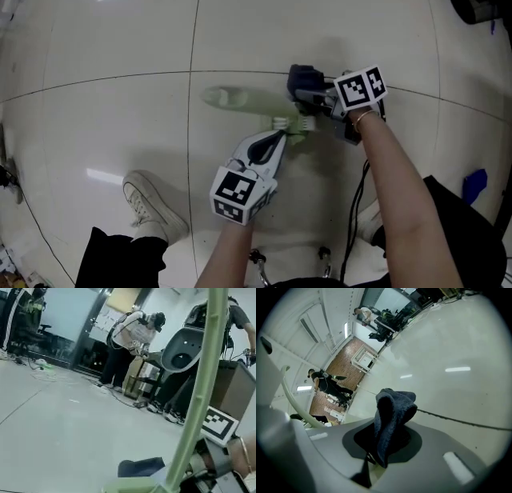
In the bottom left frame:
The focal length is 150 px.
[request] Depth of the point at (220, 430) from the viewer? In feet, please.
[reply] The camera is 0.6 ft from the point at (220, 430).
[request] What distance separates the point at (114, 398) from the camera? In feet, please.
[reply] I'd estimate 4.7 ft.
[request] The cloth @ (141, 466) or the point at (237, 339), farther from camera?
[reply] My answer is the point at (237, 339).
[request] The point at (220, 404) or the point at (88, 329), farther from camera?
[reply] The point at (88, 329) is further.
[request] I'd like the distance from the camera to the point at (233, 327). In feet, please.
[reply] About 5.9 ft from the camera.
[request] What's the depth of the point at (225, 406) in this frame? In feet, please.
[reply] 3.6 ft or so.
